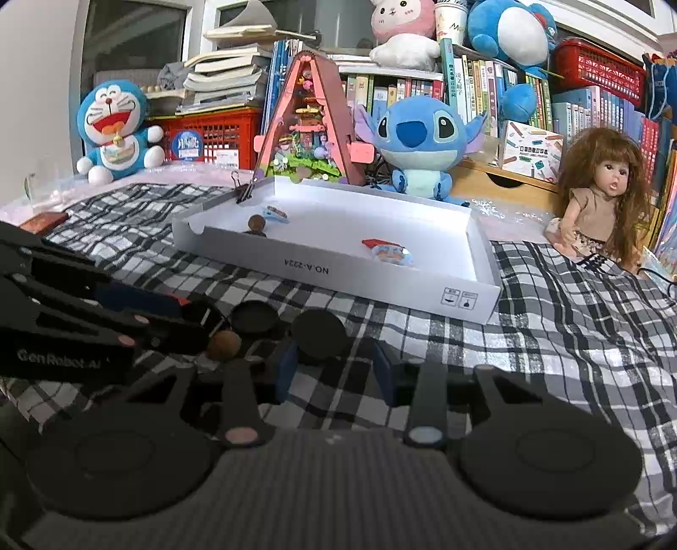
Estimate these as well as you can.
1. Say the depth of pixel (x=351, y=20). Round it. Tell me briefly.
70 cm, roughly.
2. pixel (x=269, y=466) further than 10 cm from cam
No.
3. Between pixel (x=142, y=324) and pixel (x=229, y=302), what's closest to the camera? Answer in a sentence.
Pixel (x=142, y=324) is in front.
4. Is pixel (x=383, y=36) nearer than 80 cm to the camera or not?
Yes.
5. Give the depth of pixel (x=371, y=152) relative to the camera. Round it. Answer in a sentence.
Its depth is about 50 cm.
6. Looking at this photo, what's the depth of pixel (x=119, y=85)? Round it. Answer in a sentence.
It's about 49 cm away.
